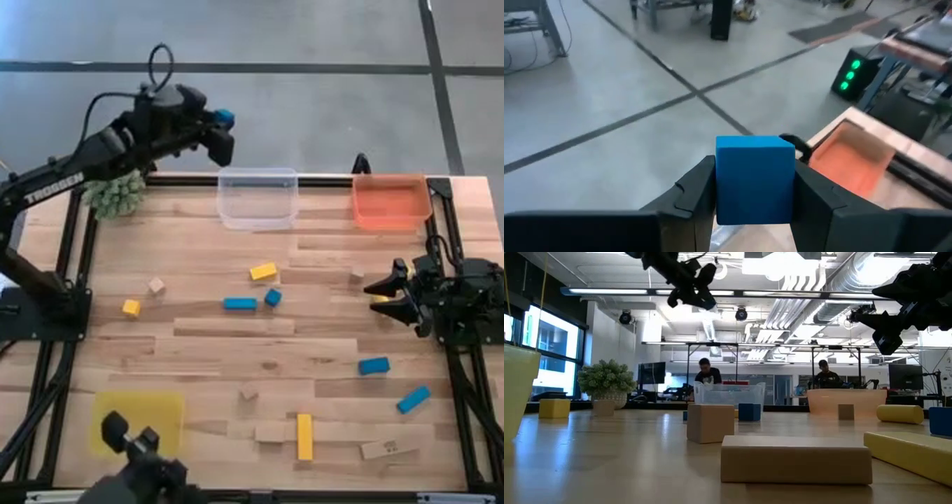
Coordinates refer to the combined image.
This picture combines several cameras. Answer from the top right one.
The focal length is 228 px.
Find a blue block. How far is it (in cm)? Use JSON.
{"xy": [754, 178], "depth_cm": 8.6}
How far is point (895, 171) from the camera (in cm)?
54.2
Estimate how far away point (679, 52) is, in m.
2.764
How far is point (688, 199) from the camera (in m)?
0.065
